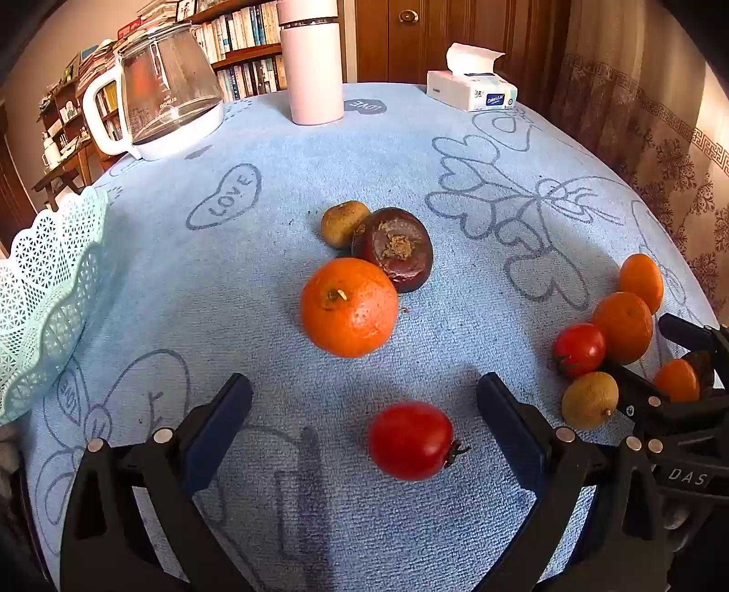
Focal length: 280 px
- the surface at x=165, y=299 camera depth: 13.5 centimeters
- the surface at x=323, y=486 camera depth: 8.4 centimeters
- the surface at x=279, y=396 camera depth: 10.7 centimeters
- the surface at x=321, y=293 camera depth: 9.9 centimeters
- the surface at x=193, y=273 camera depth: 14.5 centimeters
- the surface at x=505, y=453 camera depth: 7.6 centimeters
